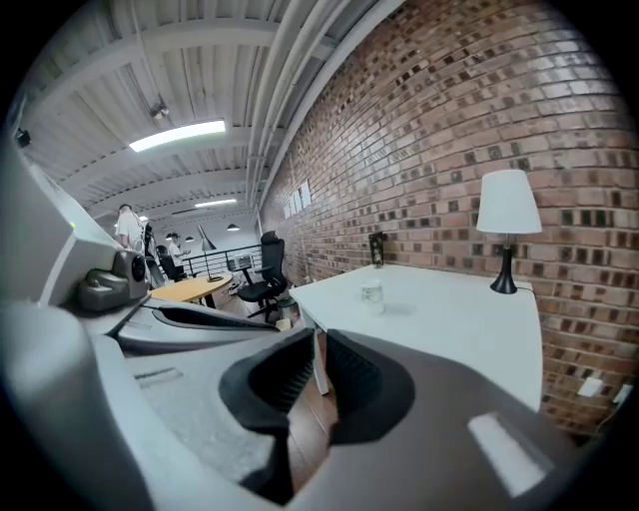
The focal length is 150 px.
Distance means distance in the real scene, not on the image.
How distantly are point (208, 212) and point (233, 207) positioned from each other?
0.90m

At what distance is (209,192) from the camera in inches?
156.56

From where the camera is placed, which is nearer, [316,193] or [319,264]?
[316,193]

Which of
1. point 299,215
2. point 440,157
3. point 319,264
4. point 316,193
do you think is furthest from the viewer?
point 299,215

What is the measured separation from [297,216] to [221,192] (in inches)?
151.94

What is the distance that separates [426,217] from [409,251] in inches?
7.93

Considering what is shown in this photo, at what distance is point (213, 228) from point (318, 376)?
537.5cm

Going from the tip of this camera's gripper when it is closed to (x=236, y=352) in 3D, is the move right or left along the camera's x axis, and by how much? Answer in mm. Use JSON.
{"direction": "left", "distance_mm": 29}

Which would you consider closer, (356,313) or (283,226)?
(356,313)

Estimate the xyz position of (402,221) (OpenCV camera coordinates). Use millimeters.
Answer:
(448, -177, 745)

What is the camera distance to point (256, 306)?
7.606 feet

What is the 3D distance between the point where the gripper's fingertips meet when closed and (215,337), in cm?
6.5

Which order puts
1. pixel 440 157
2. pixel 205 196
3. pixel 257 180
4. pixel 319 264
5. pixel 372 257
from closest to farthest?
pixel 440 157 < pixel 372 257 < pixel 319 264 < pixel 257 180 < pixel 205 196

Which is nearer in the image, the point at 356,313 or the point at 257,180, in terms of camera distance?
the point at 356,313

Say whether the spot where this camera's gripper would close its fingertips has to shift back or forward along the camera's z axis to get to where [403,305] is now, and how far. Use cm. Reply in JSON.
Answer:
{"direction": "forward", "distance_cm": 30.1}

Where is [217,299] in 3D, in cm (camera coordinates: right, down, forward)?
(-215.6, 96.9, 274.1)

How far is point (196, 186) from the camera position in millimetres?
3034

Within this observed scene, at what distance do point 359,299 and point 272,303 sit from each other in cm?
175.2

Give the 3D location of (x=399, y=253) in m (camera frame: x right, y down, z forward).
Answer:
(0.456, -0.005, 0.801)

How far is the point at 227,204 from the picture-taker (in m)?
4.47

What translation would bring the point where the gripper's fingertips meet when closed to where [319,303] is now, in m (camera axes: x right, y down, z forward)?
(0.004, 0.126, 0.415)

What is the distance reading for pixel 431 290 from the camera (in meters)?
0.45

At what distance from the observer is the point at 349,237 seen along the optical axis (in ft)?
3.89

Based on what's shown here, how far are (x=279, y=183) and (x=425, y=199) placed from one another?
9.033ft

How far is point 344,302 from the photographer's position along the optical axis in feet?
1.64

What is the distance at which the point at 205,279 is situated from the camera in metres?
1.30

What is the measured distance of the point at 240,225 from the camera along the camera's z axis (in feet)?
15.53
